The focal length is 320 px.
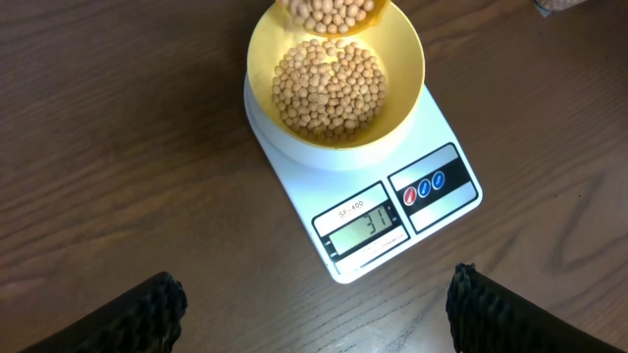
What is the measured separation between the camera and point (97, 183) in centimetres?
26.7

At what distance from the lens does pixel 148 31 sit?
29.0 centimetres

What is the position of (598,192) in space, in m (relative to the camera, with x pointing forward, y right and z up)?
(0.305, 0.272, -0.015)

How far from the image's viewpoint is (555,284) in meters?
0.29

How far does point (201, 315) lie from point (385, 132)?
20.5cm

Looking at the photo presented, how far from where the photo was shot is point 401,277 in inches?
10.90

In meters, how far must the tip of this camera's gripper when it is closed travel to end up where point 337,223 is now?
0.17

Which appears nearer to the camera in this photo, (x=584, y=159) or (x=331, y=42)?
(x=331, y=42)

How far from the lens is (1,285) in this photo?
25.0 cm

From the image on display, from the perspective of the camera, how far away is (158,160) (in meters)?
0.27

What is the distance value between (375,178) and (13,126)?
0.31 metres

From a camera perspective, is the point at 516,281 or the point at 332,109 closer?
the point at 332,109

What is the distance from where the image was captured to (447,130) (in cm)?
27.7

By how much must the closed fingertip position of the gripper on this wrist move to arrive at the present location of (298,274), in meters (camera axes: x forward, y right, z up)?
(0.175, -0.014, -0.049)

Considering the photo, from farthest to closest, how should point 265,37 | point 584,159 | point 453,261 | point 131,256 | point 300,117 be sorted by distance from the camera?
point 584,159 > point 453,261 > point 131,256 > point 300,117 > point 265,37

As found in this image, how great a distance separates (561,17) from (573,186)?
0.18 meters

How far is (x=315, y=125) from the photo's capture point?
0.24m

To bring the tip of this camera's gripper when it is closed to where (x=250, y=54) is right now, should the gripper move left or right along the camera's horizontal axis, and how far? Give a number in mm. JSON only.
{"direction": "left", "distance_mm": 42}

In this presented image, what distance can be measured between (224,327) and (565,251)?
1.030 feet

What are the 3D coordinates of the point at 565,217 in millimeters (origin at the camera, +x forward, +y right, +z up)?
(298, 235, -38)

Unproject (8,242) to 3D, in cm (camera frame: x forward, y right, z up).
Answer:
(25.5, -24.9, -5.3)

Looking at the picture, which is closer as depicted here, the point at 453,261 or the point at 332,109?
the point at 332,109

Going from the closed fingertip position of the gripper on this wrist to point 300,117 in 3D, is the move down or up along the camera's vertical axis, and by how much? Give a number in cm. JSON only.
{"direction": "up", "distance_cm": 7.9}

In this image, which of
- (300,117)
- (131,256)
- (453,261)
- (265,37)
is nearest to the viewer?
(265,37)

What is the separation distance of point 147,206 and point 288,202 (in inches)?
4.69

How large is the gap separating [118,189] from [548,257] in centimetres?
38.7

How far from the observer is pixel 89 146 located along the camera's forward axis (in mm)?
271
